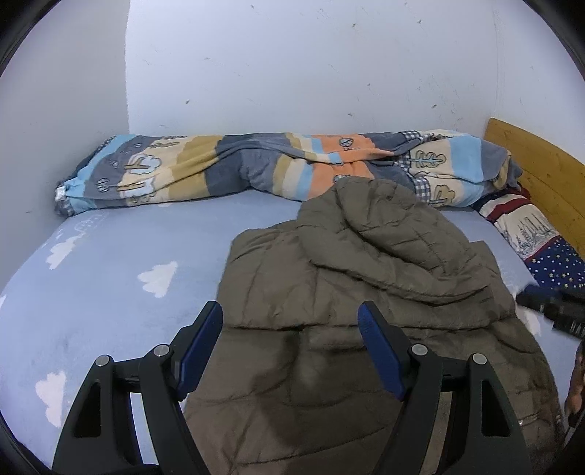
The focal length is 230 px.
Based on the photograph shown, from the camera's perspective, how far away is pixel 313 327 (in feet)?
0.711

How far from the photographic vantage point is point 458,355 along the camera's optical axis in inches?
7.61

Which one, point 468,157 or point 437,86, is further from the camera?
point 437,86

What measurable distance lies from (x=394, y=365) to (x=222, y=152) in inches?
22.73

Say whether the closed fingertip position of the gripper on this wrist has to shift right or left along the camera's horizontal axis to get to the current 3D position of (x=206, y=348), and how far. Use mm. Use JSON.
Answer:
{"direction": "left", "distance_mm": 36}

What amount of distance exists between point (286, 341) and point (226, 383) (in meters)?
0.076

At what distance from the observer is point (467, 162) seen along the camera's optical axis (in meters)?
0.511

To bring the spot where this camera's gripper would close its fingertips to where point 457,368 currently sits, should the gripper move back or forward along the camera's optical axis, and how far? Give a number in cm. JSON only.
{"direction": "back", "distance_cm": 7.4}

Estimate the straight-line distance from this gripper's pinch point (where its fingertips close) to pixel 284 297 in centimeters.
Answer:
10.0

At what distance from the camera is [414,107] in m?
0.798

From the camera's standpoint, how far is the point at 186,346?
0.074 metres

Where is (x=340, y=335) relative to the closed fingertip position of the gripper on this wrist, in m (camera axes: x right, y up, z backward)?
(0.050, -0.057, -0.080)

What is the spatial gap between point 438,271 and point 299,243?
0.185 m

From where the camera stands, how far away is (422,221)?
0.288 meters

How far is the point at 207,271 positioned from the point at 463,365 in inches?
13.94

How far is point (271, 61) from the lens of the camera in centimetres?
70.9

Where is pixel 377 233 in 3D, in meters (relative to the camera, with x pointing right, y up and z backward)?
(0.107, 0.013, -0.262)

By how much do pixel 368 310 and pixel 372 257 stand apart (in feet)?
0.550

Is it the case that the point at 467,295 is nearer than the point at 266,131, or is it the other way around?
the point at 467,295

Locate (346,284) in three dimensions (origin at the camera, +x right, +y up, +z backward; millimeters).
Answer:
(60, -43, -235)

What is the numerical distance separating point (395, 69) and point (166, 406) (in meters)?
1.164

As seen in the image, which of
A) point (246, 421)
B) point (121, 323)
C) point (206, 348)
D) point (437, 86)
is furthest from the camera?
point (437, 86)

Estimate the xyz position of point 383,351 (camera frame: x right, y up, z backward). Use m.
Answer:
(0.036, -0.041, -0.074)

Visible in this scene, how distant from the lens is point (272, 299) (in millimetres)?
228

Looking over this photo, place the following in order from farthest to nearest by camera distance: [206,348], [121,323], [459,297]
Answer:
[121,323] > [459,297] > [206,348]

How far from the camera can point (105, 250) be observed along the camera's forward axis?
0.372 metres

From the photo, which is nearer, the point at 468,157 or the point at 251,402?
the point at 251,402
